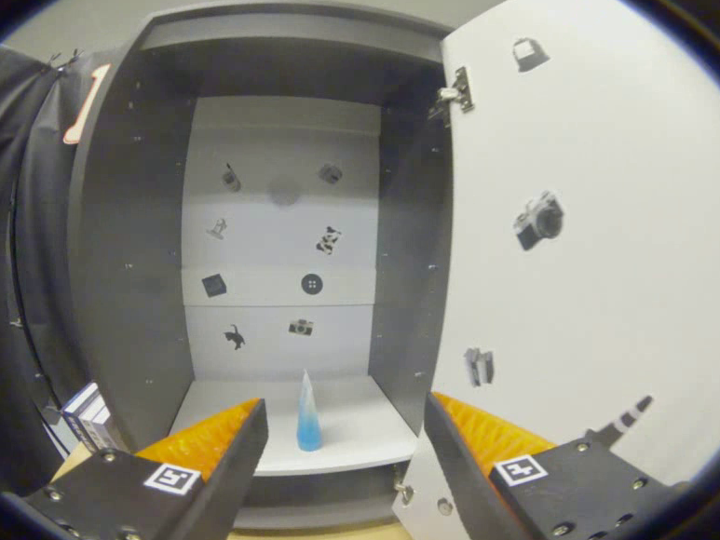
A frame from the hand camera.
Of the open door at pixel column 600, row 234 and pixel column 426, row 116, which has the smaller depth?
Of pixel column 426, row 116 and the open door at pixel column 600, row 234, the one nearer the lens is the open door at pixel column 600, row 234.
What distance is the cabinet shelf at pixel column 357, row 434 from the camera at? No need to be exact.
The camera sees the cabinet shelf at pixel column 357, row 434 at a depth of 39 cm.
depth from camera for pixel column 513, row 391
No need to be exact.
The estimated depth of pixel column 513, row 391 from the camera is 21 cm.
Distance from camera: which is greater, pixel column 291, row 256 or pixel column 471, row 393?
Depth comparison of pixel column 291, row 256 and pixel column 471, row 393: the farther is pixel column 291, row 256.
Pixel column 179, row 395 or pixel column 364, row 301, farther from camera?
In terms of distance to the camera, between pixel column 179, row 395 and pixel column 364, row 301 the larger belongs to pixel column 364, row 301.
distance pixel column 513, row 391 and the cabinet shelf at pixel column 357, row 434
No need to be exact.
The Euclidean distance from pixel column 513, row 391 to the cabinet shelf at pixel column 357, row 434 measures 27 cm.
From this vantage point, how far off is pixel column 286, row 435? No need to be exact.
Judging by eye, pixel column 286, row 435 is 37 cm from the camera.
For the log: distance between the open door at pixel column 600, row 234 and pixel column 291, row 256? No need to be exact.
The actual distance between the open door at pixel column 600, row 234 and pixel column 291, row 256 is close to 49 cm.
